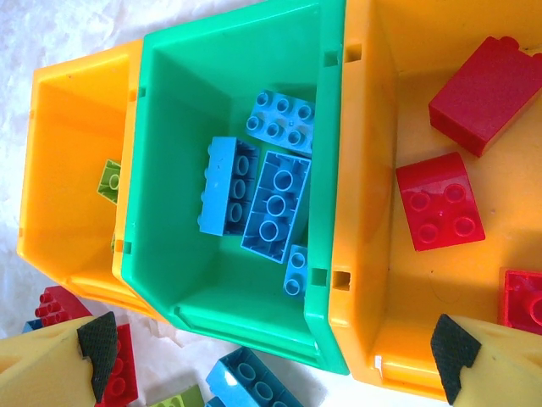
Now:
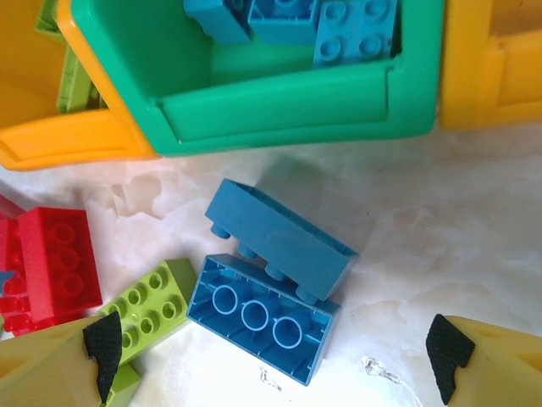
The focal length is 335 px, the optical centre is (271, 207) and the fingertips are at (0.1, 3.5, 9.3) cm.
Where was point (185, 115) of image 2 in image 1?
[193, 318]
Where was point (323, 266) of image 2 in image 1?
out of view
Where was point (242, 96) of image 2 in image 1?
[227, 322]
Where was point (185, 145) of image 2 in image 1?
[193, 330]
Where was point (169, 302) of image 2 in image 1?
out of view
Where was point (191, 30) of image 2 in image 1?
[203, 236]
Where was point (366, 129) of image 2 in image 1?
[306, 362]
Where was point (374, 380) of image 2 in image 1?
out of view
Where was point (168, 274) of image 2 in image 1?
[180, 404]
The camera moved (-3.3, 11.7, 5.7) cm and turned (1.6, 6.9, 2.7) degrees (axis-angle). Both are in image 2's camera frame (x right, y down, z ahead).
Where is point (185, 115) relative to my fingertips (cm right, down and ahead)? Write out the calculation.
Match in image 1: (193, 318)
Lens distortion: small
With the camera's turn undone = (193, 318) rotated by (-1.6, -6.9, -2.7) degrees = (154, 337)
Parallax in y = 337 − 115 = 222 px
Pixels from centre = 337 − 207 = 130 px
Depth = (focal length × move down − pixels from centre × move ahead) / parallax = (335 × 11.7 − 130 × 5.7) / 222 = (3919.5 − 741) / 222 = 3178.5 / 222 = 14.3 cm
Right of the camera = (x − centre x) × depth / focal length = (185 − 271) × 14.3 / 335 = -3.7 cm
Down from the camera = (y − centre y) × depth / focal length = (115 − 207) × 14.3 / 335 = -3.9 cm
Offset = (right, down, depth) − fingertips = (-3.7, -3.9, 14.3) − (0.1, 3.5, 9.3) = (-3.8, -7.4, 5.0) cm
Between the fingers? no
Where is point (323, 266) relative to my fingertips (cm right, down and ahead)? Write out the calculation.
Match in image 1: out of view, so can't triangulate
Estimated depth ≈ 12.6 cm
Right of the camera = (x − centre x) × depth / focal length = (323 − 271) × 12.6 / 335 = 2.0 cm
Down from the camera = (y − centre y) × depth / focal length = (266 − 207) × 12.6 / 335 = 2.2 cm
Offset = (right, down, depth) − fingertips = (2.0, 2.2, 12.6) − (0.1, 3.5, 9.3) = (1.9, -1.3, 3.3) cm
Between the fingers? no
